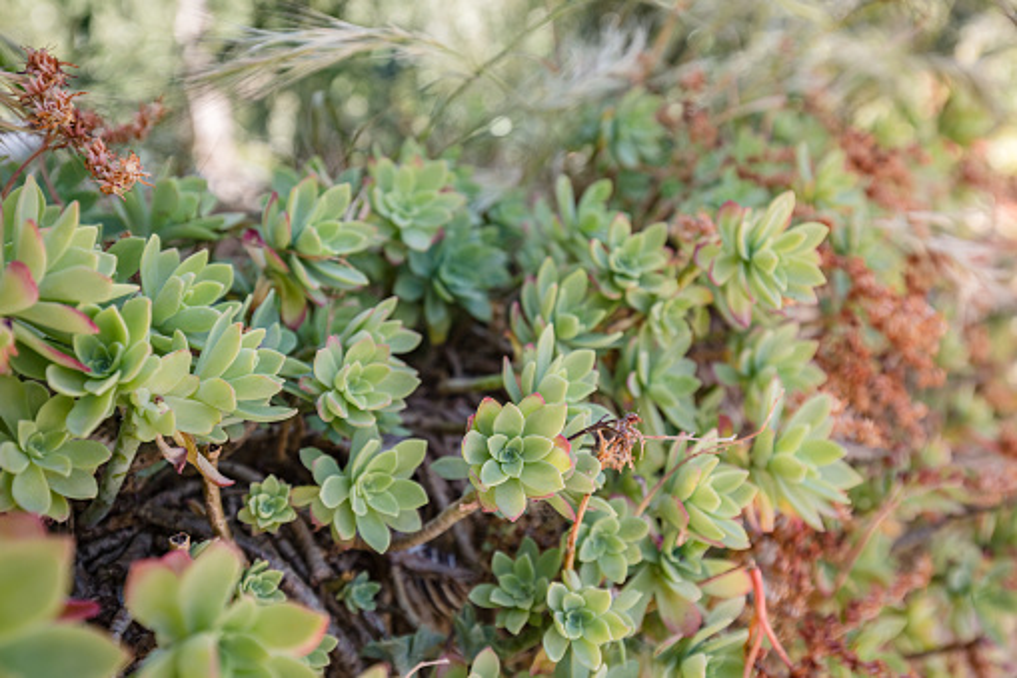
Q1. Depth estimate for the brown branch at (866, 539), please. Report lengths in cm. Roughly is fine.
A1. 53

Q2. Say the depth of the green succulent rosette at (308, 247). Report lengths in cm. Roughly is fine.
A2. 43

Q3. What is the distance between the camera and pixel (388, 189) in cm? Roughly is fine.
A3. 50

